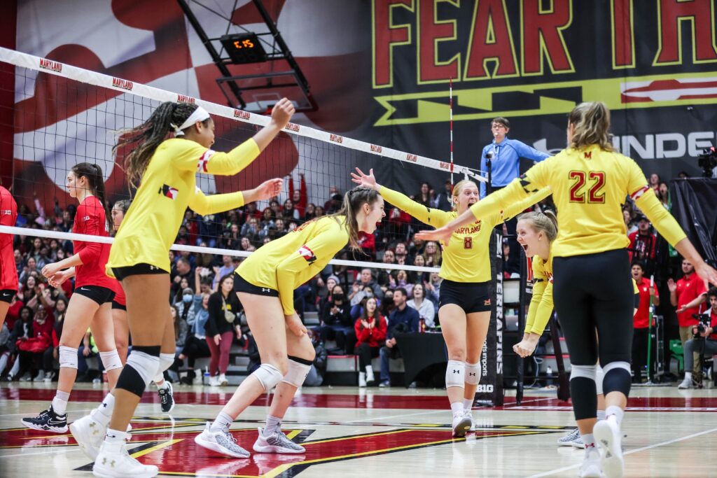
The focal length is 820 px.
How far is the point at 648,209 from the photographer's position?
4203 millimetres

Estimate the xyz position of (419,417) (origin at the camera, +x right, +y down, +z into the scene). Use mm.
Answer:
(618, 1802, 8312)

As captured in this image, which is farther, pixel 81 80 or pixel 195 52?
pixel 195 52

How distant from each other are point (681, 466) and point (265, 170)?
576 inches

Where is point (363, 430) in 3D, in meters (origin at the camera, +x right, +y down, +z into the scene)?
(0.04, 1.61, 6.90)

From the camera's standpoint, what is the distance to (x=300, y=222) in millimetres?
17906

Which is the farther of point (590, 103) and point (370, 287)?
point (370, 287)

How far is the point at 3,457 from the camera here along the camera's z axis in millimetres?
5285

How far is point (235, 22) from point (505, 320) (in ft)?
39.8

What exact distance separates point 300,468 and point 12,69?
67.9ft

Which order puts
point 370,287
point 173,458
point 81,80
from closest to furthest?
point 173,458, point 81,80, point 370,287

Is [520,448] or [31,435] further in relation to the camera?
[31,435]

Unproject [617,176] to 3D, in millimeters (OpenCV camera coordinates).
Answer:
(1320, -317, 4191)

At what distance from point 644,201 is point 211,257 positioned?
14.5m

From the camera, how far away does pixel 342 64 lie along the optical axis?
1989 cm

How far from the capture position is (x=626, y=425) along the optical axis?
714cm

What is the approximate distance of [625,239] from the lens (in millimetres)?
4191

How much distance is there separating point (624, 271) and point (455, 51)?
1535cm

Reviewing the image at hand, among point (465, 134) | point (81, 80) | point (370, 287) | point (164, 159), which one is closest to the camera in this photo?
point (164, 159)

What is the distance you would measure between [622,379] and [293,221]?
1288cm

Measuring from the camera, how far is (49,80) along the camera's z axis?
71.3 ft

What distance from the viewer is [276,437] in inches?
213

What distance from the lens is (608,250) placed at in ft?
13.4
